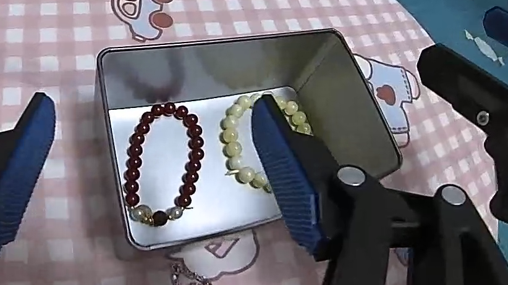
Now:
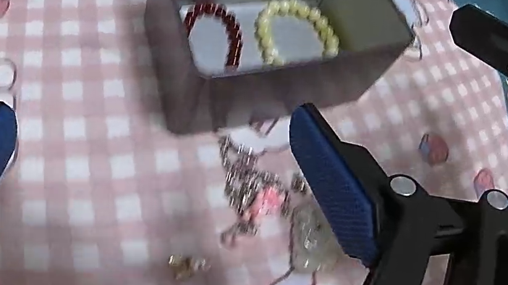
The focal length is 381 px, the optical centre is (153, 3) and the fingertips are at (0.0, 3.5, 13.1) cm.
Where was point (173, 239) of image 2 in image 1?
out of view
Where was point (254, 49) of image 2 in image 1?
[218, 156]
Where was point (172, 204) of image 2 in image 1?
out of view
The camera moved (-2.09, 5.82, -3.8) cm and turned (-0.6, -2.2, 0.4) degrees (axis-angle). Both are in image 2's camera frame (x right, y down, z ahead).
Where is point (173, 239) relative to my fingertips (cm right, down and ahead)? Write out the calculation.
Match in image 1: out of view, so can't triangulate
Depth by eye ~ 16.4 cm
Right of the camera ~ 1.0 cm
Down from the camera ~ 11.9 cm
From the fingertips = (right, down, depth) - fingertips = (1.0, 11.9, 16.4) - (0.0, 3.5, 13.1) = (1.0, 8.4, 3.3) cm
Between the fingers? no
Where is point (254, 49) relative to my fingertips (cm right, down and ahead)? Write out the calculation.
Match in image 1: (218, 156)
Lens distortion: too large to triangulate
Depth by eye ~ 25.0 cm
Right of the camera ~ 6.9 cm
Down from the camera ~ 3.1 cm
From the fingertips = (right, down, depth) - fingertips = (6.9, 3.1, 25.0) - (0.0, 3.5, 13.1) = (6.9, -0.4, 11.9) cm
Between the fingers? no
